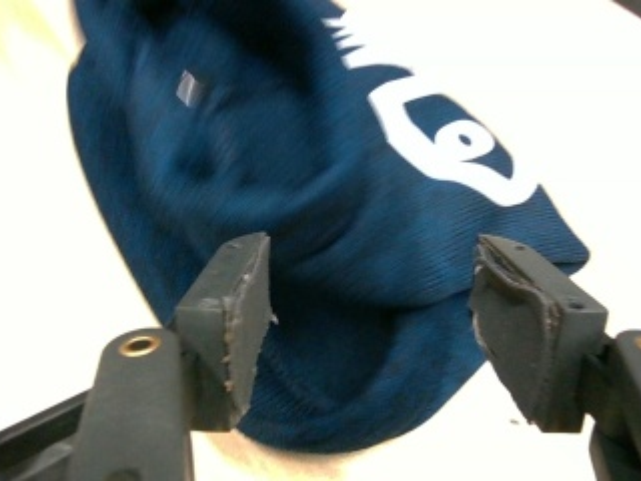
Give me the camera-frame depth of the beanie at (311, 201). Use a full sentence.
As far as I can tell, the beanie at (311, 201) is 10.7 cm from the camera.
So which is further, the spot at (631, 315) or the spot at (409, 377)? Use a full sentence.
Out of the spot at (631, 315) and the spot at (409, 377), the one further from the camera is the spot at (631, 315).
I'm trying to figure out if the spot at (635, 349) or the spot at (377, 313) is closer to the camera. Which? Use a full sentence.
The nearer to the camera, of the spot at (635, 349) and the spot at (377, 313), is the spot at (635, 349).
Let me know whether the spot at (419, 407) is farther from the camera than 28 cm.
No
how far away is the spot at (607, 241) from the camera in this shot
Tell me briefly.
The spot at (607, 241) sits 22.6 cm from the camera.
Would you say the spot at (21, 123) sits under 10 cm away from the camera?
No
